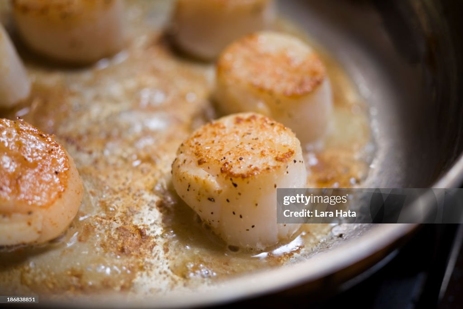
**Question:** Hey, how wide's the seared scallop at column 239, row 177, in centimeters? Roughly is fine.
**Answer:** Probably around 4 centimeters.

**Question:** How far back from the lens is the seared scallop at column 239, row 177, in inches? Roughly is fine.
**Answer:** 8 inches, roughly.

